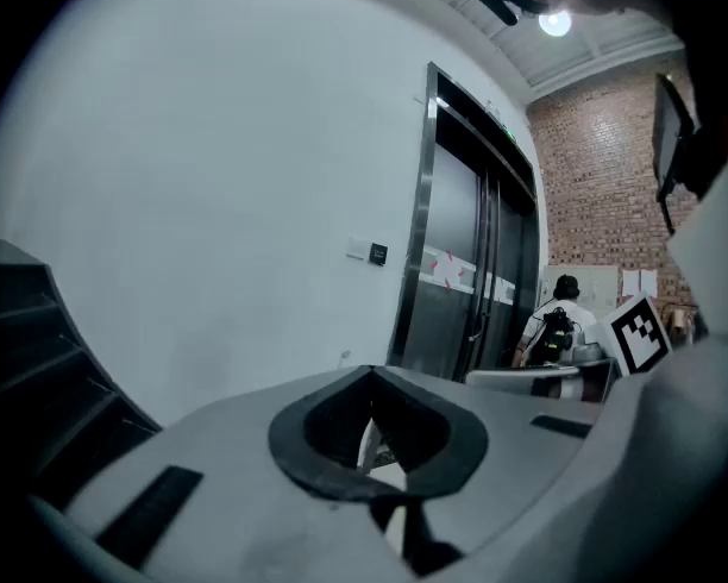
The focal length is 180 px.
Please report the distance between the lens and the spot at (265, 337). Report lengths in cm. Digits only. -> 64
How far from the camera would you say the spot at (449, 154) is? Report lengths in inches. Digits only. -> 45
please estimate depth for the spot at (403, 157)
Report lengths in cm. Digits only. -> 80
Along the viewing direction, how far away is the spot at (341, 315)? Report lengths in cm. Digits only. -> 77
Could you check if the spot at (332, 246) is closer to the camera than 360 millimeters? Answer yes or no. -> No.
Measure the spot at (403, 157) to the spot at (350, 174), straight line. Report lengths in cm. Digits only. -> 35
